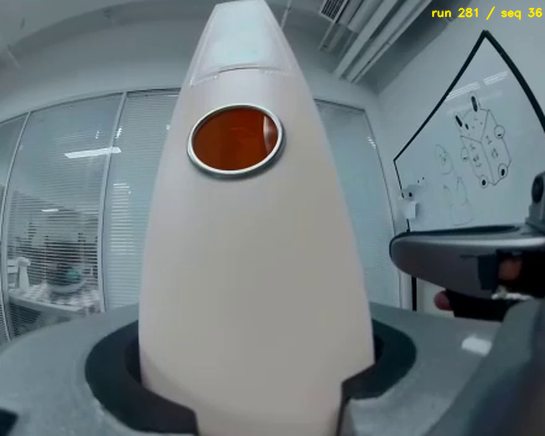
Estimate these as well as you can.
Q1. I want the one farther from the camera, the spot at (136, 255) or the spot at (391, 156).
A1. the spot at (391, 156)

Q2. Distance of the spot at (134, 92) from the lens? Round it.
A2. I'd estimate 1.0 m.

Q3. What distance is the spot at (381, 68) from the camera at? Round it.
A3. Roughly 1.6 m.

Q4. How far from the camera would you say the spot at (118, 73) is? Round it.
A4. That's 1.0 m.

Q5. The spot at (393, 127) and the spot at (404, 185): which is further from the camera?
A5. Looks like the spot at (393, 127).

